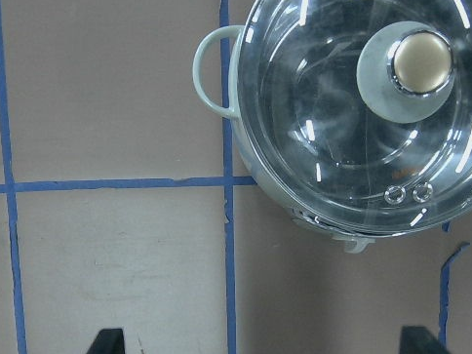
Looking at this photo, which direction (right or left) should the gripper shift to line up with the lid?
right
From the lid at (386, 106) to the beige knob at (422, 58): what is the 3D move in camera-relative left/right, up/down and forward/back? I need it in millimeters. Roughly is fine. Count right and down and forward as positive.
[+15, -25, -22]
